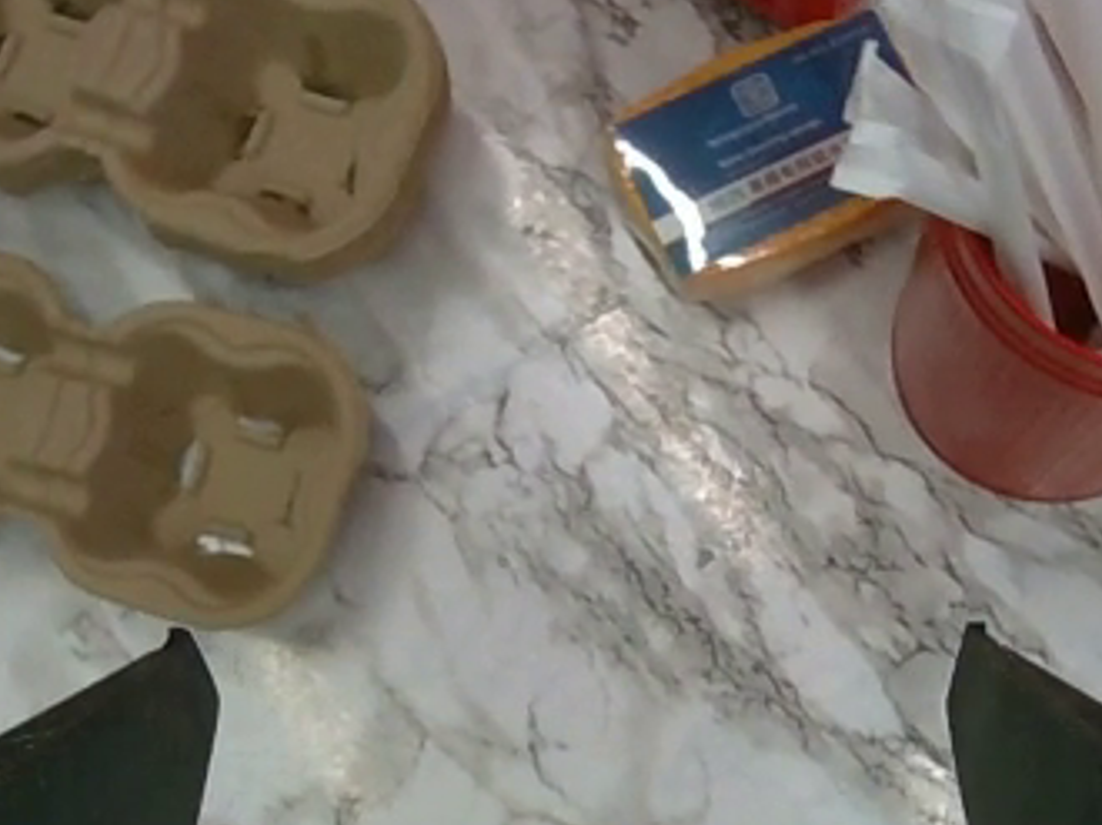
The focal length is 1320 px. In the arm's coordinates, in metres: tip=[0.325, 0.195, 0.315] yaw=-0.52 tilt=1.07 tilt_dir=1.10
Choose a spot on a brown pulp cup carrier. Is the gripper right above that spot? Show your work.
Brown pulp cup carrier: at (255, 91)
Spot straight below the gripper: (699, 740)
Offset right in the picture ≈ -0.156 m
Offset up in the picture ≈ 0.234 m
Picture right, in the arm's axes = (cos(yaw), sin(yaw)) = (cos(-0.52), sin(-0.52)) = (0.868, -0.497)
Picture up, in the arm's axes = (-sin(yaw), cos(yaw)) = (0.497, 0.868)
Move = offset right × picture right + offset up × picture up = -0.156 × (0.868, -0.497) + 0.234 × (0.497, 0.868) = (-0.019, 0.281) m
Goal = tip + move = (0.325, 0.195) + (-0.019, 0.281) = (0.306, 0.476) m
Distance to move = √((-0.019)² + 0.281²) = 0.282 m
Lined up (within 0.02 m)? 0.282 ≥ 0.02, so no
